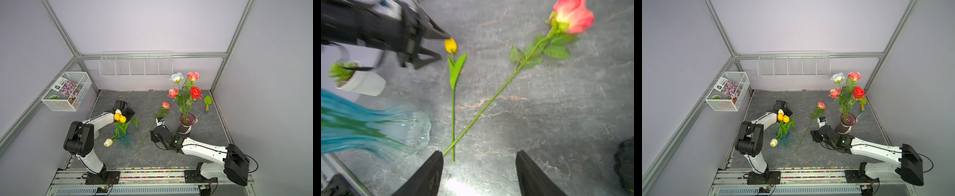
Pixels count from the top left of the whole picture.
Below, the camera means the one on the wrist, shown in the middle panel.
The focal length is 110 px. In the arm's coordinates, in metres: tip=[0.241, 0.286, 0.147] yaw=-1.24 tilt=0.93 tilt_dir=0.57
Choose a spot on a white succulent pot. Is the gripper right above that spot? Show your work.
White succulent pot: at (360, 81)
Where the gripper would land: (499, 153)
Gap right in the image ≈ -0.396 m
Gap up in the image ≈ 0.174 m
Image right, in the arm's axes = (cos(yaw), sin(yaw)) = (cos(-1.24), sin(-1.24)) = (0.325, -0.946)
Image up, in the arm's axes = (-sin(yaw), cos(yaw)) = (0.946, 0.325)
Move = gap right · image right + gap up · image up = -0.396 · (0.325, -0.946) + 0.174 · (0.946, 0.325) = (0.036, 0.431) m
Goal = tip + move = (0.241, 0.286) + (0.036, 0.431) = (0.277, 0.717) m
Length of the move = √(0.036² + 0.431²) = 0.433 m
Lined up (within 0.02 m)? 0.433 ≥ 0.02, so no
